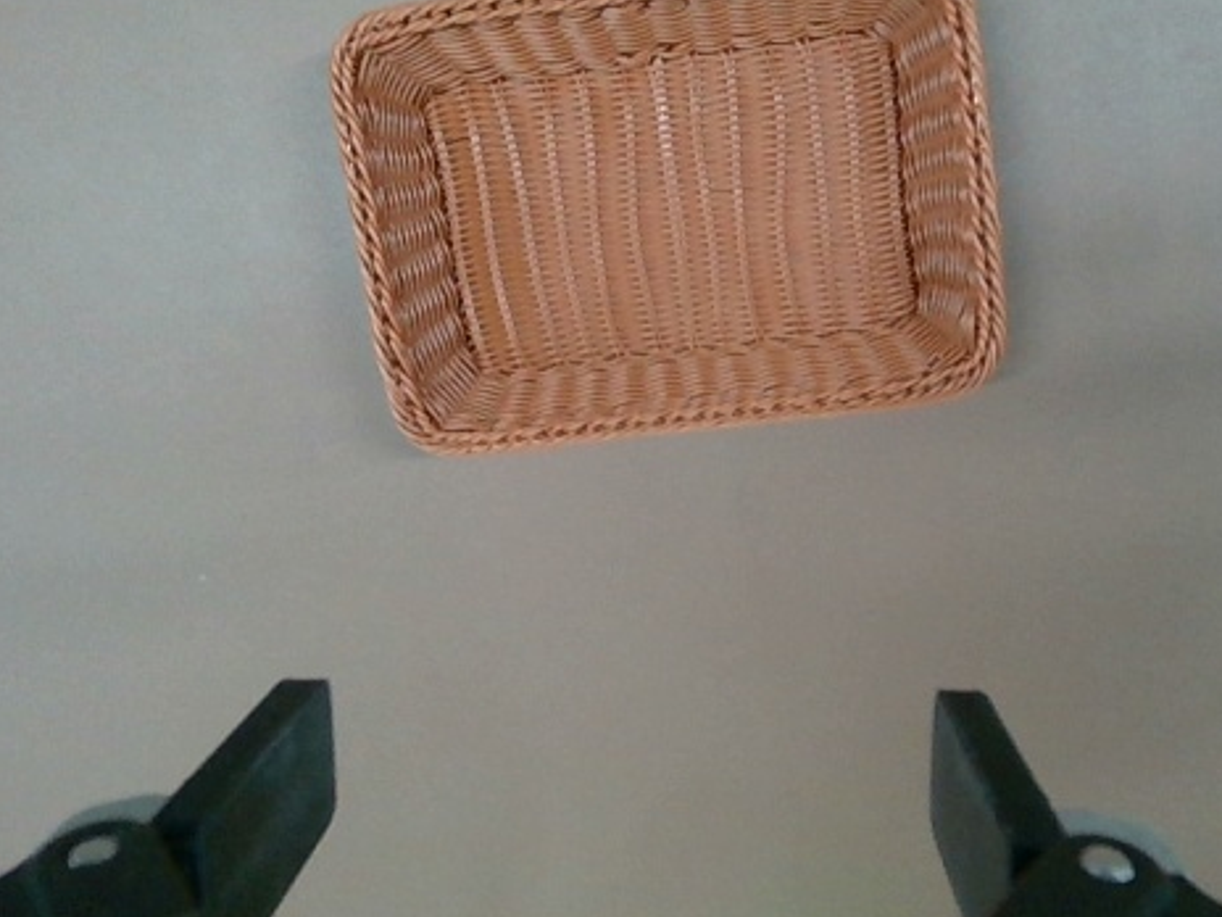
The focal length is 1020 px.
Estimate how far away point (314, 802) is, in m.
0.146
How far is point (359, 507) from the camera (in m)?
0.645
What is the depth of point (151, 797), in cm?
67.9
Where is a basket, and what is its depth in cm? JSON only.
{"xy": [375, 256], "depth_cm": 55.8}
